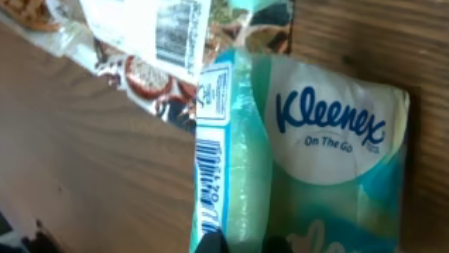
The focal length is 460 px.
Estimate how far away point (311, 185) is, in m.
0.098
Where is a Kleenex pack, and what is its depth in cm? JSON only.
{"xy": [301, 127], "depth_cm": 9.6}
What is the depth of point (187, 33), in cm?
14.7
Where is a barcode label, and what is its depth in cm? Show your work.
Position in the image: (211, 136)
Edges: (210, 127), (212, 230)
Apparent size = sqrt((212 - 210)**2 + (230 - 127)**2) = 103 px
Actual size ~ 2.1 cm
Distance = focal length * actual size / apparent size = 460 * 2.1 / 103 = 9.4 cm
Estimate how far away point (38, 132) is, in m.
0.358
